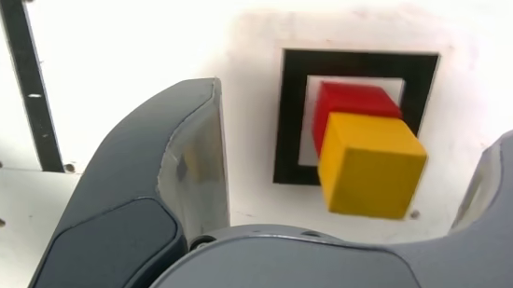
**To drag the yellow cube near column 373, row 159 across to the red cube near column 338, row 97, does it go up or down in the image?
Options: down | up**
up

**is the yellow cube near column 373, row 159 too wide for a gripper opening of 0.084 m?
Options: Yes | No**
No

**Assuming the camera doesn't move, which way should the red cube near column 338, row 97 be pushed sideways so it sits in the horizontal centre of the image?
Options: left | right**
left

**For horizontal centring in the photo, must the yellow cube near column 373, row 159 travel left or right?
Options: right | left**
left

